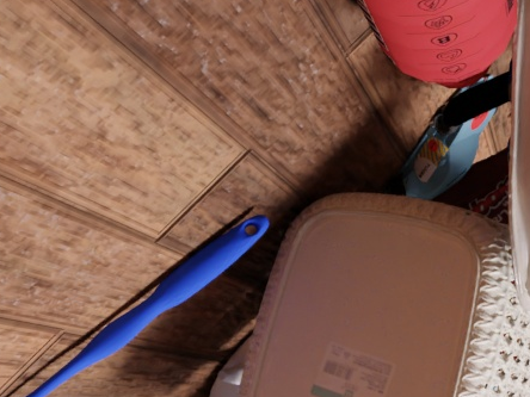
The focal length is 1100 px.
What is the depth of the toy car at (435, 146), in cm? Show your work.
Edges: (493, 77), (407, 196)
Physical span ~ 9.6 cm
Span in the image = sqrt((493 - 407)**2 + (196 - 77)**2) = 147 px
Distance = focal length * physical span / span in the image = 1100 * 9.6 / 147 = 71.8 cm
